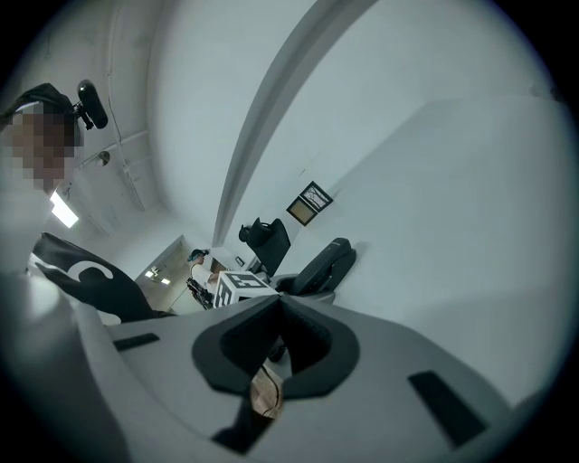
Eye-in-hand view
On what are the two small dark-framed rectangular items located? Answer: The two framed items are on the pale wall.
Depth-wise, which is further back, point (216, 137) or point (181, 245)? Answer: point (181, 245)
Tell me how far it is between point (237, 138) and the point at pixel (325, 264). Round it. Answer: 96 cm
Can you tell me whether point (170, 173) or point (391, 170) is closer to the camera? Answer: point (391, 170)
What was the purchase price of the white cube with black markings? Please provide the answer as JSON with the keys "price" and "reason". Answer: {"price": null, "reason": "The price cannot be determined from the photo."}
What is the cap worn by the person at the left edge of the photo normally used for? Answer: Covering the head
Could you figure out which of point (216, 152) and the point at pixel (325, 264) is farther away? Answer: point (216, 152)
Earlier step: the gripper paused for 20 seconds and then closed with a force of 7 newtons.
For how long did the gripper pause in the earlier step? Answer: 20 seconds
